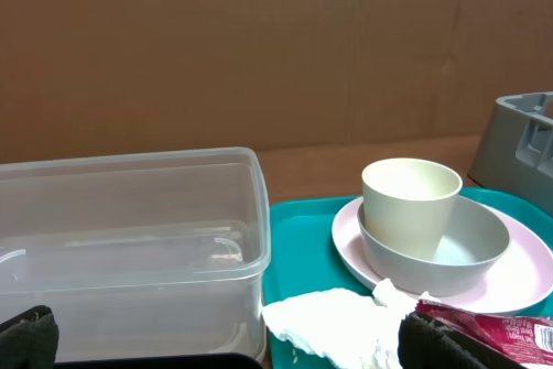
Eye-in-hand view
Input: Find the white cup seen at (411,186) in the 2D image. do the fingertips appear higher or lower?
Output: The fingertips are lower in the 2D image.
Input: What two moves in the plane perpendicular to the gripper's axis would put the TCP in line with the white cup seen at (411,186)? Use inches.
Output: The in-plane displacement from the gripper axis to the white cup seen at (411,186) amounts to 6.3 in to the right and 2.2 in down.
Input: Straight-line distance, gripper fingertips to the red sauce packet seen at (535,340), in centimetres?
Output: That's about 26.2 cm.
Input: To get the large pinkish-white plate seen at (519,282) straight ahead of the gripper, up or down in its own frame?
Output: Go down.
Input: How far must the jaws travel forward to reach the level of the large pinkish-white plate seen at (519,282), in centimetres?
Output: Approx. 16.6 cm.
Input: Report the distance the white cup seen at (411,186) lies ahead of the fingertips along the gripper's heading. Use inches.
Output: 8.6 in or so.
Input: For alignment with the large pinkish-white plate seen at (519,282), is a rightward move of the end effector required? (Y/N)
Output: Y
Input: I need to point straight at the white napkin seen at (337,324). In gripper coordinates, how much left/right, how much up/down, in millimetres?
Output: Move 75 mm to the right and 115 mm down.
